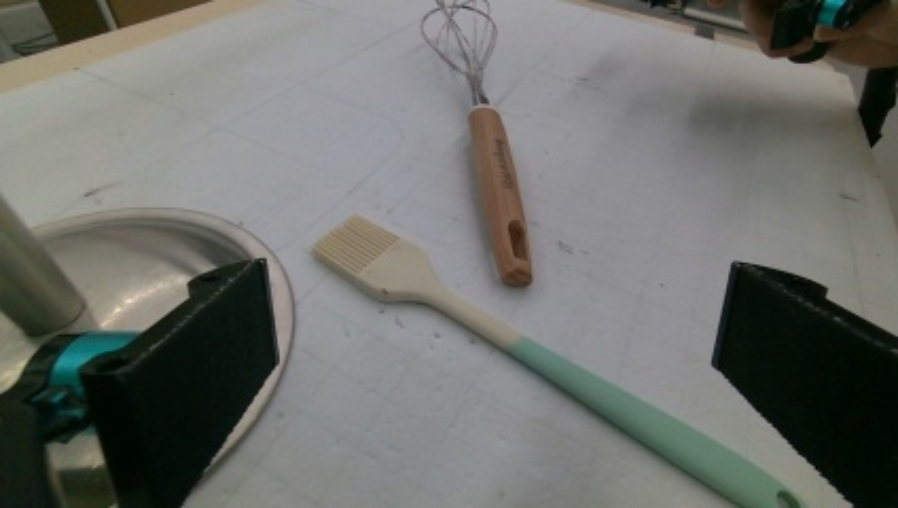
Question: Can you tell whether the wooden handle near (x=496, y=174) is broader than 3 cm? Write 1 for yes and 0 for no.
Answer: 0

